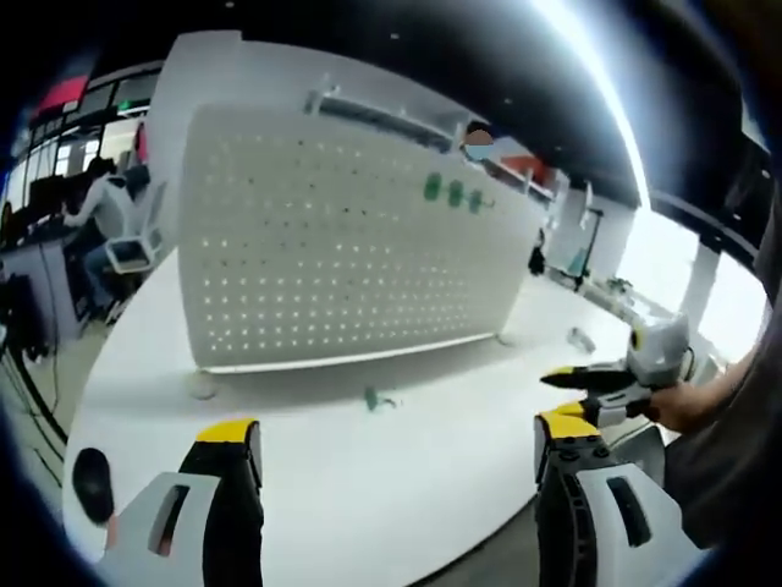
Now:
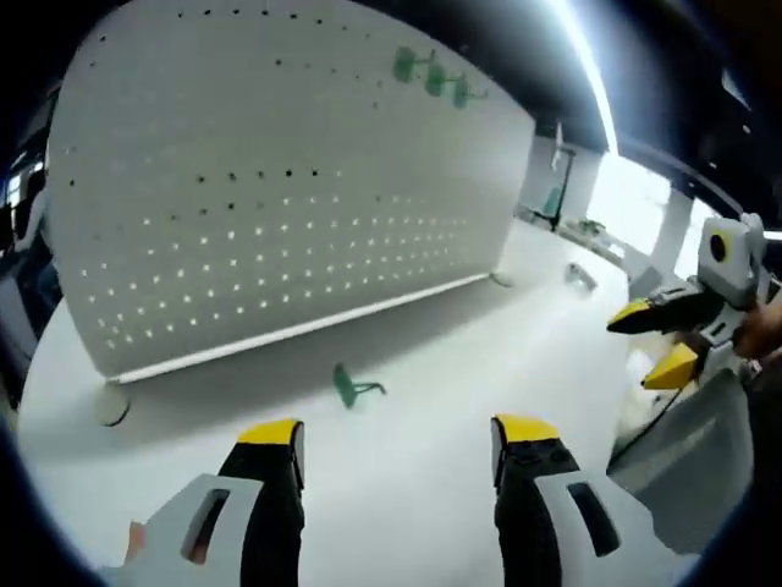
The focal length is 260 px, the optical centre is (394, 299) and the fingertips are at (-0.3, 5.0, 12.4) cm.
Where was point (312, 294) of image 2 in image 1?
[348, 338]
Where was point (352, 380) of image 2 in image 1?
[377, 396]
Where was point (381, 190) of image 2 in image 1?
[409, 268]
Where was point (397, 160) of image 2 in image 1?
[423, 254]
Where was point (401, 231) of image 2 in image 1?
[421, 301]
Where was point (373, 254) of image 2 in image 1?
[399, 316]
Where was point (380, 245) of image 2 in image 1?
[405, 310]
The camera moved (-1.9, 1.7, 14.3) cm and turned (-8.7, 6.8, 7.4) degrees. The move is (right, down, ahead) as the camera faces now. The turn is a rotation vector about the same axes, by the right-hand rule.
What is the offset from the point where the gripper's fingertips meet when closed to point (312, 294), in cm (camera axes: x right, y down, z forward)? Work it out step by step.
Same point in image 1: (348, 338)
Lens distortion: too large to triangulate
Depth ≈ 27.8 cm
Right of the camera ≈ -9.2 cm
Down from the camera ≈ -0.5 cm
From the fingertips = (right, down, depth) − fingertips = (-9.2, -0.5, 27.8) − (-0.3, 5.0, 12.4) = (-8.9, -5.5, 15.4) cm
Between the fingers? no
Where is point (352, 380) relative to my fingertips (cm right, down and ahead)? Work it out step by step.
Same point in image 1: (377, 396)
Lens distortion: too large to triangulate
Depth ≈ 24.3 cm
Right of the camera ≈ -4.2 cm
Down from the camera ≈ 8.0 cm
From the fingertips = (right, down, depth) − fingertips = (-4.2, 8.0, 24.3) − (-0.3, 5.0, 12.4) = (-3.9, 3.0, 11.9) cm
Between the fingers? no
